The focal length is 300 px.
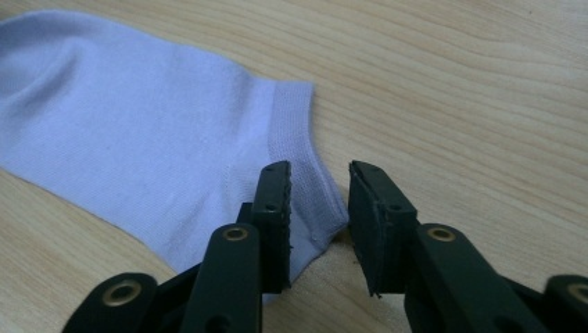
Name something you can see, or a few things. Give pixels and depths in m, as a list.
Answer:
- sock (140, 117): 0.134 m

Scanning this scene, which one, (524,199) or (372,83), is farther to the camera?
(372,83)

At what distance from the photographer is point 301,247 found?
0.101 metres

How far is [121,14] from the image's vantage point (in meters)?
0.160

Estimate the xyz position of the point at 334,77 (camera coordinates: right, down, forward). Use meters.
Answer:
(0.019, -0.041, 0.138)

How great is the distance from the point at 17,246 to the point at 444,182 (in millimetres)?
166

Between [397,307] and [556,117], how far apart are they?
0.339 ft

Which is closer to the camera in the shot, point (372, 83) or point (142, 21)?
point (372, 83)

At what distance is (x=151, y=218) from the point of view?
116 mm

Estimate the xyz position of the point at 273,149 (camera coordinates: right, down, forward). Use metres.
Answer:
(-0.007, -0.006, 0.105)

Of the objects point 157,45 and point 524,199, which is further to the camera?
point 157,45

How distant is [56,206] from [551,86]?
0.214m

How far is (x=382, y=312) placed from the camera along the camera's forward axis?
0.100 metres

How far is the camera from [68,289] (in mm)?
108

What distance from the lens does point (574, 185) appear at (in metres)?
0.113

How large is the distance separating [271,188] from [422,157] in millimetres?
71

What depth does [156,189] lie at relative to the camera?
4.73 inches

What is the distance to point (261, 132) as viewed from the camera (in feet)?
0.414
